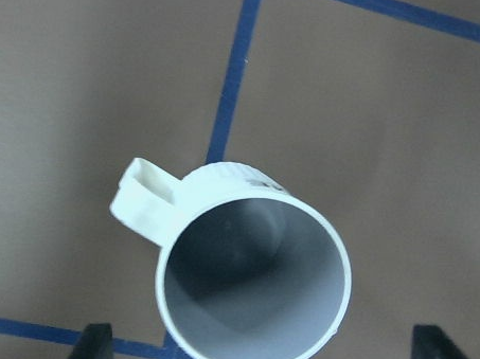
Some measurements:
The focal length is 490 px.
- What's the z-distance of the cup located at (253, 272) from the camera?
A. 31.9 cm
B. 54.6 cm
C. 93.4 cm
D. 159.8 cm
- A
